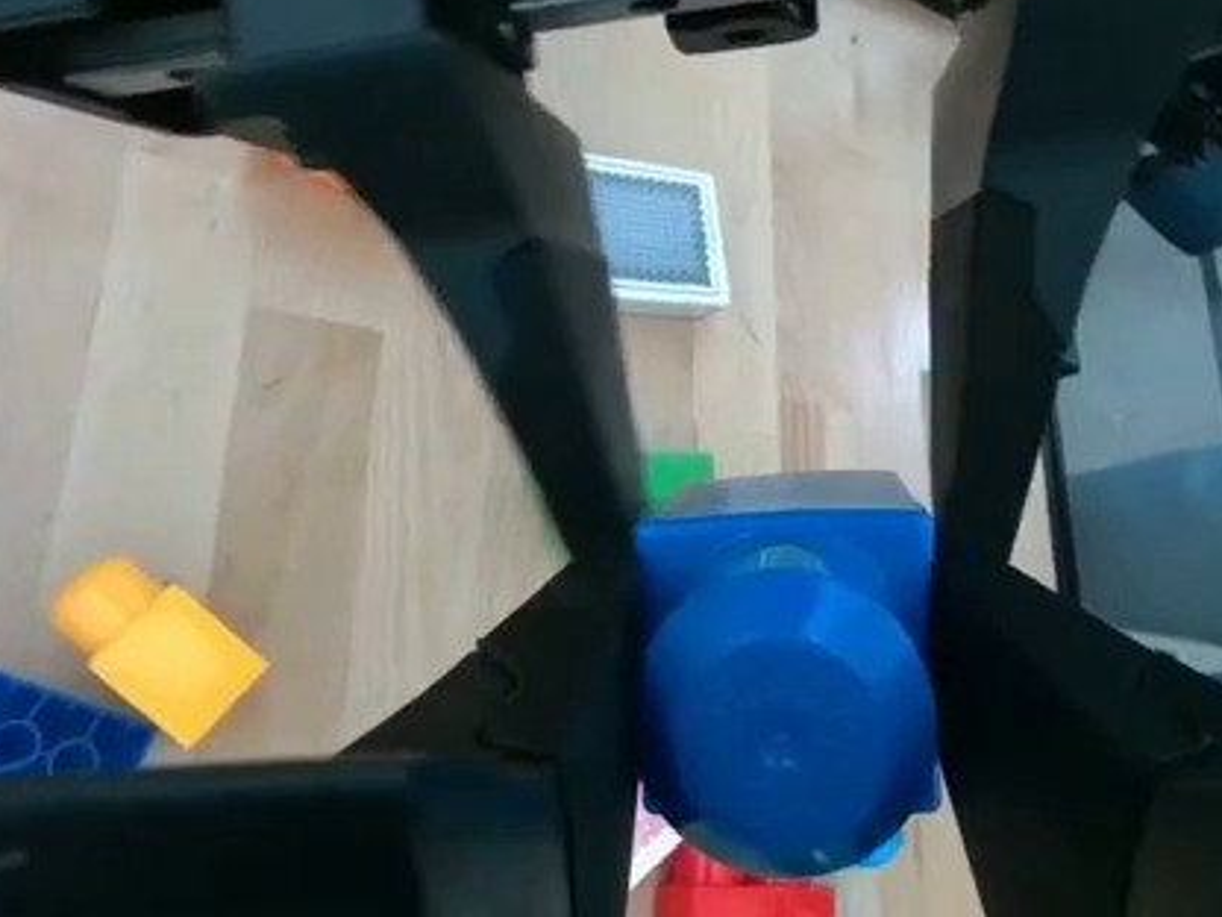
how long is the yellow block @ (163, 653) actually, not in the image
0.059 m
Guess how far the flat blue block @ (24, 736) is from the lens.
0.262 m
Find the distance between the flat blue block @ (24, 736) and the yellow block @ (163, 653).
0.039 m
Tell me the distance from the camera to the yellow block @ (163, 653).
0.275 m
